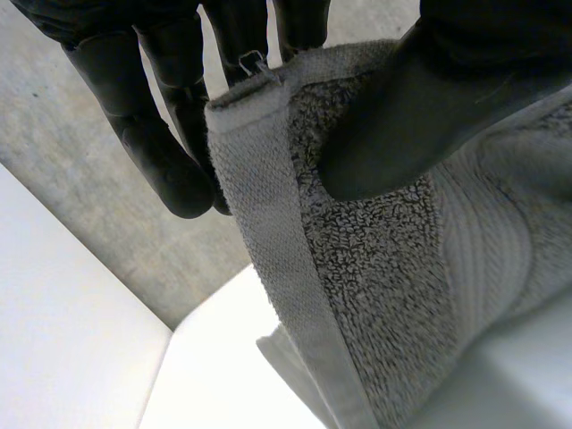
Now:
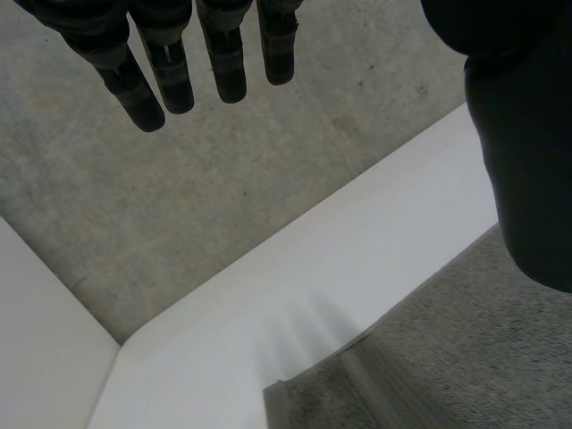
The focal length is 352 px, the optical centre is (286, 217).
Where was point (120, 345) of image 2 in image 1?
[172, 331]
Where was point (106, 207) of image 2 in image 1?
[146, 201]
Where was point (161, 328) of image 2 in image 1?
[207, 312]
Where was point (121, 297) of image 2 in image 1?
[168, 285]
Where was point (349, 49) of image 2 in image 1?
[373, 12]
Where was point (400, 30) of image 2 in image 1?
out of view
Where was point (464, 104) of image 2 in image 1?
hidden
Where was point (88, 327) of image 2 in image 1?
[141, 315]
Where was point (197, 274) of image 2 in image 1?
[238, 259]
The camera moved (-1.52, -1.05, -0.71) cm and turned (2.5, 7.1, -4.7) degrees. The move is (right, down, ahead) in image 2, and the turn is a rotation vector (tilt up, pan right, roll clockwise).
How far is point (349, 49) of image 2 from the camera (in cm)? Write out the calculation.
In image 1: (373, 12)
Lens distortion: small
Without the rotation = (373, 12) rotated by (-2.5, -7.1, 4.7) degrees = (341, 42)
Shift in x = 341 - 349 = -8 px, too small to triangulate
Depth ≈ 67.1 cm
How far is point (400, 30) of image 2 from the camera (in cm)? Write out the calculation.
In image 1: out of view, so can't triangulate
Depth ≈ 68.8 cm
